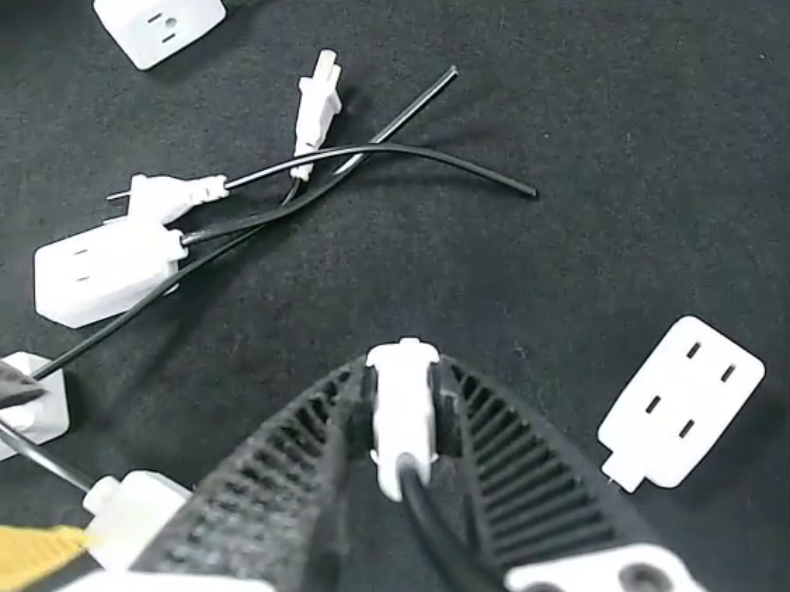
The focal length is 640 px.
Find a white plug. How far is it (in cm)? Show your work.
Position in the image: (406, 424)
Edge pixels: (372, 420), (435, 420)
Span in pixels = 435 - 372 = 63 px
Actual span ≈ 1.2 cm
Distance from the camera = focal length * actual span / span in pixels = 640 * 1.2 / 63 = 12.2 cm
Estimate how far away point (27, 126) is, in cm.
29.8
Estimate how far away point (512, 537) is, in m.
0.086
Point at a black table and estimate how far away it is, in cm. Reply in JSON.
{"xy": [728, 133], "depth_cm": 24.7}
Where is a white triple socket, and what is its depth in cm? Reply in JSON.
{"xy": [682, 401], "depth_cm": 19.2}
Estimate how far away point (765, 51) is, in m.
0.259
